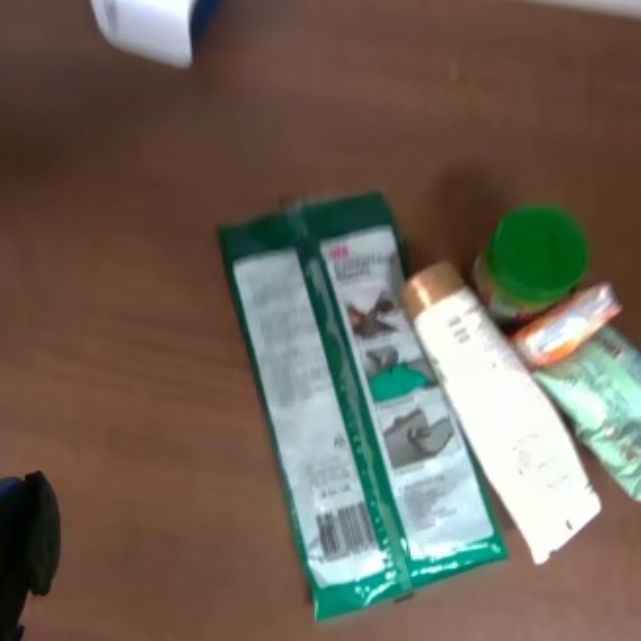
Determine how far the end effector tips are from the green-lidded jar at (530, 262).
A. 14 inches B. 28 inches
A

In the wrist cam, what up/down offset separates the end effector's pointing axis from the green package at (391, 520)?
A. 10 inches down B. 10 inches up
A

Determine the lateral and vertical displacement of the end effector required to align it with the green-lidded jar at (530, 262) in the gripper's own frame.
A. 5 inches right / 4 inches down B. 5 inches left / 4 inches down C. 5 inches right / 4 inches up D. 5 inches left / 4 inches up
A

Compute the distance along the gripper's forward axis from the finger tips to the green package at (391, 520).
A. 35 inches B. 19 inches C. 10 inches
C

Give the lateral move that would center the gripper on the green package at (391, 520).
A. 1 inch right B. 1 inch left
A

